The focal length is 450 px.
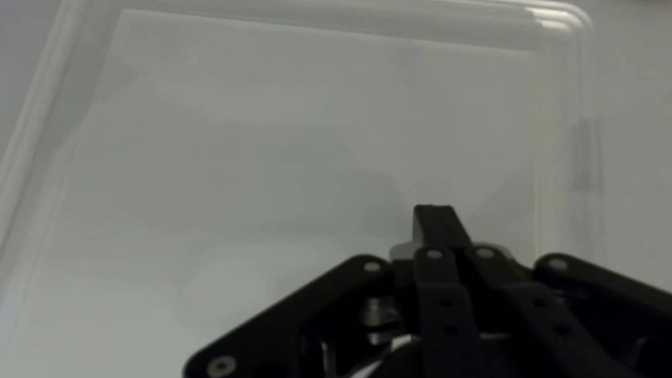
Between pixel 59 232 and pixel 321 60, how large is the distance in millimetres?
165

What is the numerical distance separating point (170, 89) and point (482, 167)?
0.181 metres

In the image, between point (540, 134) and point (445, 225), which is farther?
point (540, 134)

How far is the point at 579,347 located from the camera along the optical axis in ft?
0.265

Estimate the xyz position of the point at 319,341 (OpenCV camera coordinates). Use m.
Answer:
(-0.004, 0.034, 0.100)

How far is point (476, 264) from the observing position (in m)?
0.121

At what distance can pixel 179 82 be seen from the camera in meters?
0.255

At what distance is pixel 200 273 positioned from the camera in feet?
0.730

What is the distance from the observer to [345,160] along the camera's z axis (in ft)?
0.805

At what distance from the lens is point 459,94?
0.862 ft

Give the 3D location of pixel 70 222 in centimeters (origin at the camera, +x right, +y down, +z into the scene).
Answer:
(-13.1, 1.6, 22.8)

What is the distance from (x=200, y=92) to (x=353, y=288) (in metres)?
0.183

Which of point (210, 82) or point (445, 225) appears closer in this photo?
point (445, 225)

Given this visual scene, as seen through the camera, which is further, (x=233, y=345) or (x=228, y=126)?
(x=228, y=126)

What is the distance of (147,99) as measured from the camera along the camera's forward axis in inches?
9.89

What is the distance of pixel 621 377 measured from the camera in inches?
2.83

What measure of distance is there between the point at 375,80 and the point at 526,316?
0.637 ft
